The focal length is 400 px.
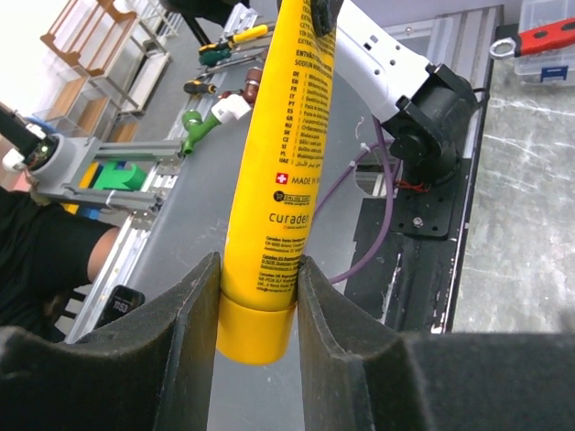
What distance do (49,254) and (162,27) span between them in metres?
2.557

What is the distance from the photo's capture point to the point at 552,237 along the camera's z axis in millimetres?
429

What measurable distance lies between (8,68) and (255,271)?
262.0 centimetres

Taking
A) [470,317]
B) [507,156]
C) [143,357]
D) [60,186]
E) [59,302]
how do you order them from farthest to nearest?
1. [59,302]
2. [60,186]
3. [507,156]
4. [470,317]
5. [143,357]

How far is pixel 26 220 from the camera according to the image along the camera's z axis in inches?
35.51

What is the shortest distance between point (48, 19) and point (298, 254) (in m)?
2.786

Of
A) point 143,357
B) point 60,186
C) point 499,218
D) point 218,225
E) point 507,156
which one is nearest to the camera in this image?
point 143,357

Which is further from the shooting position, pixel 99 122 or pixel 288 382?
pixel 99 122

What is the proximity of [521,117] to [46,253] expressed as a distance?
95.5cm

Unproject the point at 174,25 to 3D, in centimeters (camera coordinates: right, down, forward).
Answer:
(-84.7, -142.2, 292.0)

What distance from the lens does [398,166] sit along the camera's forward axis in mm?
536

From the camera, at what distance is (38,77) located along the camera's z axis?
7.301 feet

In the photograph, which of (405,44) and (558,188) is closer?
(558,188)

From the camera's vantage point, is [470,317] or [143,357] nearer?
[143,357]

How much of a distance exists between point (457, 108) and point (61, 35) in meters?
2.556

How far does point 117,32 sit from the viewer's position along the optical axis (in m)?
2.510

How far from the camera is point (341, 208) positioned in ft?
1.826

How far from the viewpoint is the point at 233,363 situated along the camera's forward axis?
1.679 feet

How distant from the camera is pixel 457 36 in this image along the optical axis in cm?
61.8

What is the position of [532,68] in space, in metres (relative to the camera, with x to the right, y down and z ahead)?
(0.299, -0.180, 0.491)

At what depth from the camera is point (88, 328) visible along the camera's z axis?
659 millimetres

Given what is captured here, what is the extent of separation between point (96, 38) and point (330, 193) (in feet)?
8.198

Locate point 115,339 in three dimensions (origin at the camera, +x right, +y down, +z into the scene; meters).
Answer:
(-0.031, 0.023, 0.071)
